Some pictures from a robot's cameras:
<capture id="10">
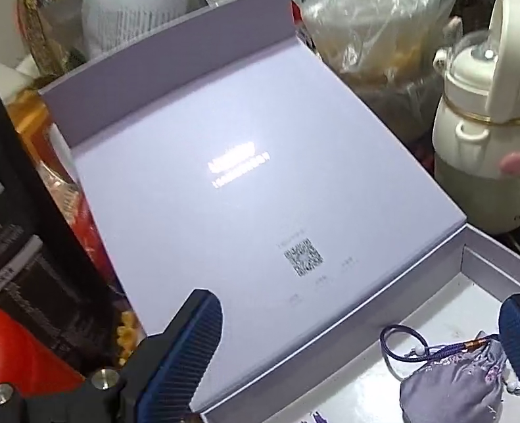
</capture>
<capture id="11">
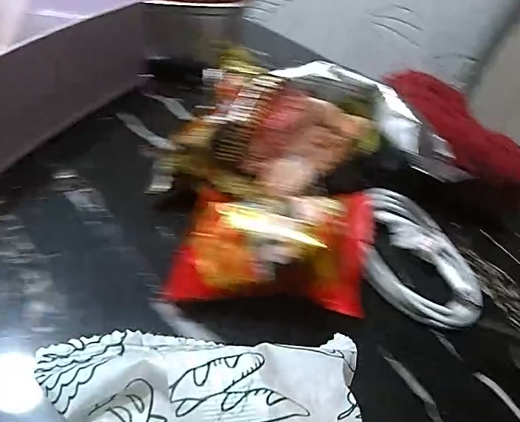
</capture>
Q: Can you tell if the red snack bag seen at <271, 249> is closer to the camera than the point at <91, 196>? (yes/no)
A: yes
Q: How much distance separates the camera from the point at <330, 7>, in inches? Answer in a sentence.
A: It's roughly 19.1 inches from the lens.
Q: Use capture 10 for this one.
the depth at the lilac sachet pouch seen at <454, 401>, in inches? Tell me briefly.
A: About 7.8 inches from the camera.
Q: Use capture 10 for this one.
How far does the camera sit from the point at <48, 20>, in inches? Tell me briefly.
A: 16.7 inches.
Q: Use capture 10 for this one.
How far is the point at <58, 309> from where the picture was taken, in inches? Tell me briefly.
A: Looks like 10.9 inches.
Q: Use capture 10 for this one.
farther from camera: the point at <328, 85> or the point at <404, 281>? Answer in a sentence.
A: The point at <328, 85> lies farther out.
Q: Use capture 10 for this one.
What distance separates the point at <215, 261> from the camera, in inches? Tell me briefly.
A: Somewhere near 10.2 inches.
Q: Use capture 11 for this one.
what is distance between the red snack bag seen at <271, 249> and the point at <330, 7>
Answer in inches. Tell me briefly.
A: Somewhere around 16.9 inches.
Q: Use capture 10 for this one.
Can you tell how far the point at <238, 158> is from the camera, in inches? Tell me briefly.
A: 11.4 inches or so.
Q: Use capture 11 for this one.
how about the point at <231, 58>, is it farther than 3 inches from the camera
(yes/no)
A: yes
